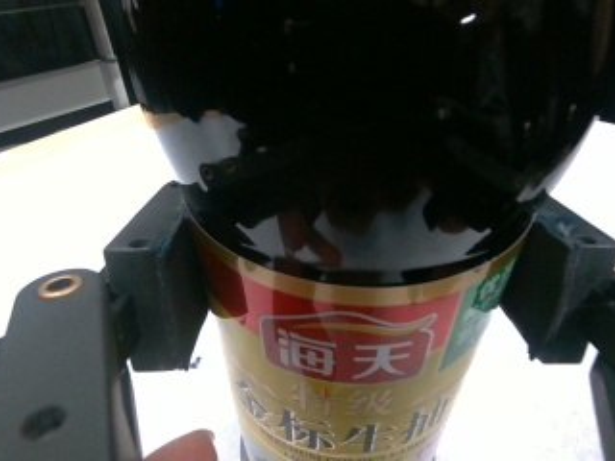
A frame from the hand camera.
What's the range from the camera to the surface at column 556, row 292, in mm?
About 81 millimetres from the camera.
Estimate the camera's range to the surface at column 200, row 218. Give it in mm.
I'd say 78 millimetres.
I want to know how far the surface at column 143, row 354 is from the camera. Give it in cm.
Looks like 9 centimetres.
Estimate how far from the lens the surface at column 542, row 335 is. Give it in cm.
It's roughly 9 centimetres from the lens.
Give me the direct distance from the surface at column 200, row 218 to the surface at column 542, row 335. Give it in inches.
Just about 3 inches.
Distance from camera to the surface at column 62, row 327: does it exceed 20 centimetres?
No.
